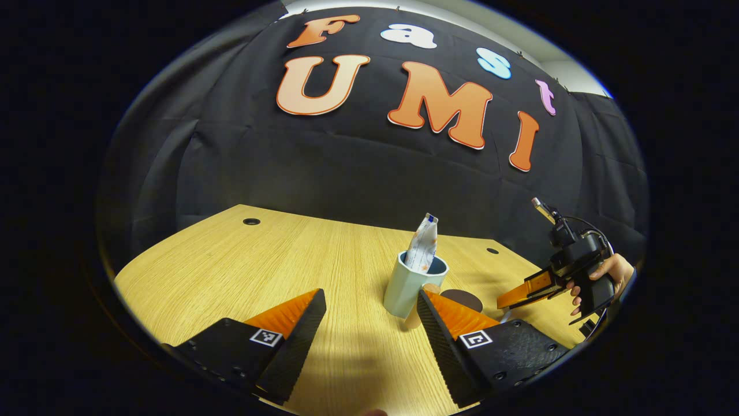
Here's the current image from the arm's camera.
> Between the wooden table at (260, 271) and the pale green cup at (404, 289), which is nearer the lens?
Should be the pale green cup.
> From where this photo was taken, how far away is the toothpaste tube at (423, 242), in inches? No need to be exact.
Its depth is about 10 in.
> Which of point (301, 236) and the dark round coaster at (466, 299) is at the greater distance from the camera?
Point (301, 236) is deeper.
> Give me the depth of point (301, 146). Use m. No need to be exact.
The depth is 0.57 m.
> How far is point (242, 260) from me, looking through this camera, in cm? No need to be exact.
It's roughly 30 cm from the lens.
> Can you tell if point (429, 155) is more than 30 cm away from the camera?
yes
